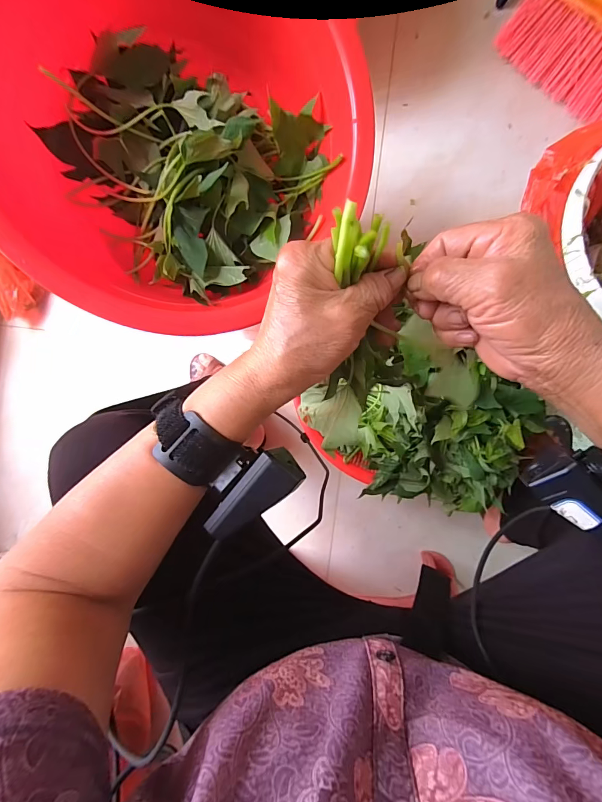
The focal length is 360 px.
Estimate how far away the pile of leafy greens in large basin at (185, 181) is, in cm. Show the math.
Edges: (43, 73), (319, 197)
True size ≈ 33.5 cm
Size in pixels = √((319 − 43)² + (197 − 73)²) = 303 px
Depth = focal length × true size / size in pixels = 360 × 33.5 / 303 = 39.8 cm
